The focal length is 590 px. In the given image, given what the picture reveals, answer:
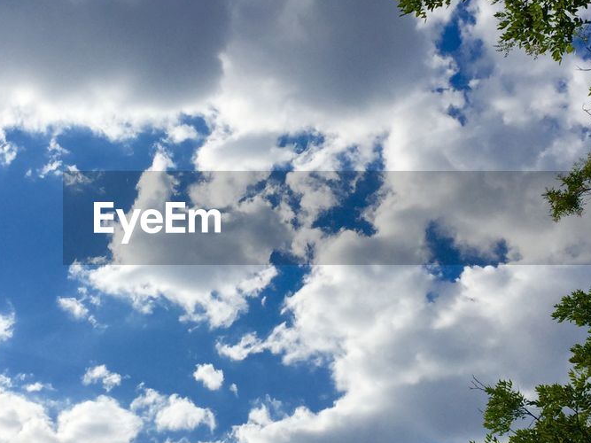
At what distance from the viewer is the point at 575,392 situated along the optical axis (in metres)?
9.30

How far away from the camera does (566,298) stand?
9.69 meters

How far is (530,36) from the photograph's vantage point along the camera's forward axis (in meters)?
7.18

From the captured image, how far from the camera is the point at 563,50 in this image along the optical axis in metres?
7.06

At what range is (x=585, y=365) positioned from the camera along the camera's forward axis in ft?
31.3

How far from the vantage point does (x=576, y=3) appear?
727 cm

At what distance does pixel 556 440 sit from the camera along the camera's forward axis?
27.4 ft

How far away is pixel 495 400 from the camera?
9.22m
